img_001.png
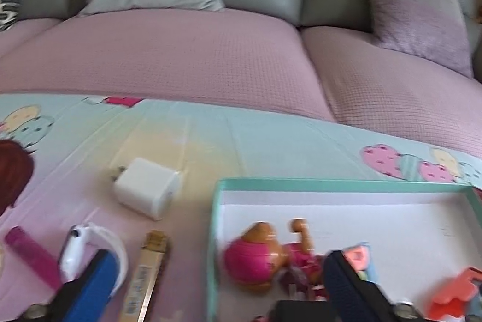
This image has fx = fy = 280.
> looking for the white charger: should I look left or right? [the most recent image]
left
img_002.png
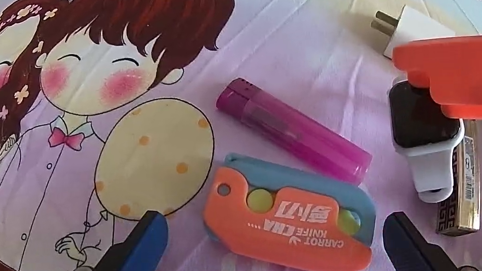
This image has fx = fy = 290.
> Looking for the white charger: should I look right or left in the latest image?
right
